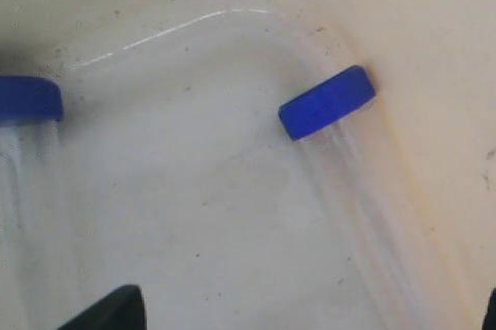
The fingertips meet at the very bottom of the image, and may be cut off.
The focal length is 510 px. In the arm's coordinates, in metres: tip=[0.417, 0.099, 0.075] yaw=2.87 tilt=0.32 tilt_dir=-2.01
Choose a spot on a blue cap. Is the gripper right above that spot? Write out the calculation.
Blue cap: pixel (25, 99)
Going straight down, the gripper lands at: (305, 262)
Error right in the image ~ -0.089 m
Error up in the image ~ 0.056 m
Image right, in the arm's axes = (cos(yaw), sin(yaw)) = (cos(2.87), sin(2.87)) = (-0.963, 0.268)
Image up, in the arm's axes = (-sin(yaw), cos(yaw)) = (-0.268, -0.963)
Move = error right * image right + error up * image up = -0.089 * (-0.963, 0.268) + 0.056 * (-0.268, -0.963) = (0.071, -0.078) m
Goal = tip + move = (0.417, 0.099) + (0.071, -0.078) = (0.488, 0.021) m
Distance to move = sqrt(0.071**2 + (-0.078)**2) = 0.105 m
Lined up (within 0.02 m)? 0.105 >= 0.02, so no
